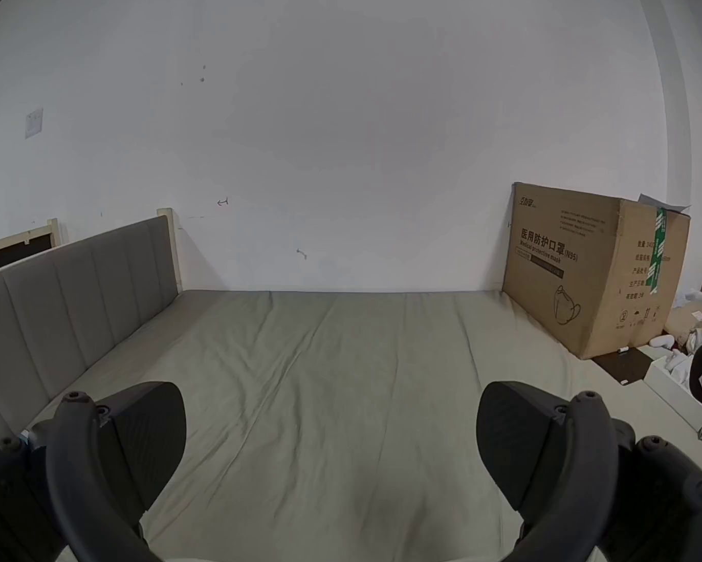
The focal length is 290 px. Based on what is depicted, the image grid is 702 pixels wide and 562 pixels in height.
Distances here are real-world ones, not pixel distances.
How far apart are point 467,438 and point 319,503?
12.27 inches

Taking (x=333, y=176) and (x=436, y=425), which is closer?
(x=436, y=425)

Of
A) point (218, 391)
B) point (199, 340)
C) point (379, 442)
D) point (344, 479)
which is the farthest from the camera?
point (199, 340)

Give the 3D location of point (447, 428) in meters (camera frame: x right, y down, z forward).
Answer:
(0.202, 0.308, 0.542)

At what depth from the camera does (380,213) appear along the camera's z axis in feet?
3.759

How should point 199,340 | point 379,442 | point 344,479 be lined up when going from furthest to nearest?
1. point 199,340
2. point 379,442
3. point 344,479

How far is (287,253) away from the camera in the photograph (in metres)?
1.188

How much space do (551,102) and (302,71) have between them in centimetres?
113.4

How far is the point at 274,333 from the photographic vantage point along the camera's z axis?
0.898 meters

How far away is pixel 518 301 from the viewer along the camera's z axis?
1128mm

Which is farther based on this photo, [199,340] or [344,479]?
[199,340]

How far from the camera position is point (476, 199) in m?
1.140

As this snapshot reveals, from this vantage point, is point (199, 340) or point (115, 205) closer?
point (199, 340)

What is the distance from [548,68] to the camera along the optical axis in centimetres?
90.9

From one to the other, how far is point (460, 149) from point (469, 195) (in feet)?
0.645

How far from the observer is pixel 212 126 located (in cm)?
98.2

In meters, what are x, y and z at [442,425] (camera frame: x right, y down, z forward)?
(0.193, 0.305, 0.552)

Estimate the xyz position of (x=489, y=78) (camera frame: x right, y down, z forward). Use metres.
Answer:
(0.610, -0.837, 0.945)

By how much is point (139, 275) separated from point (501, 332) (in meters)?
1.286

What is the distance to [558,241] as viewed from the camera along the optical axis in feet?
2.815

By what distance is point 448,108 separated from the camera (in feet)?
3.277

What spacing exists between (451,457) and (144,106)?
1.620 meters

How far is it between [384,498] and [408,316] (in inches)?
27.18
